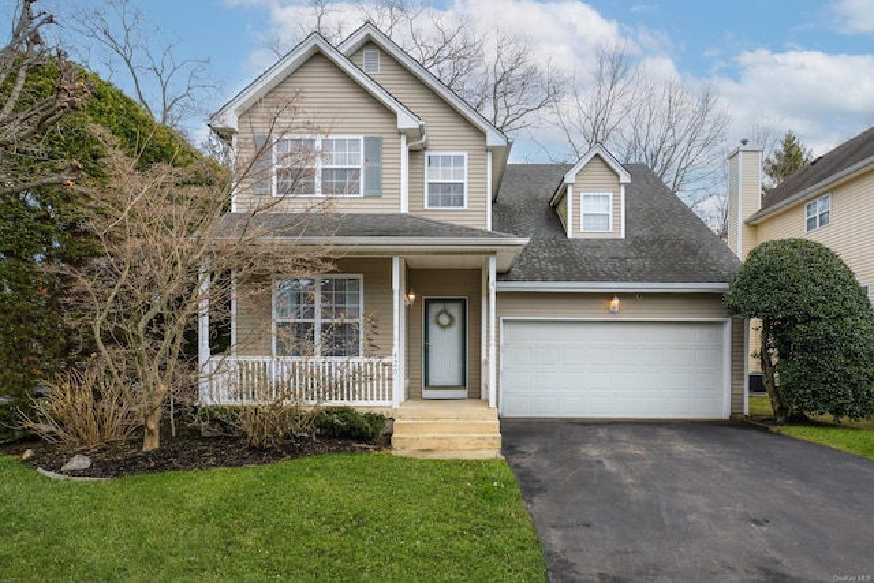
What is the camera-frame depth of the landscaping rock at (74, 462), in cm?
601.2
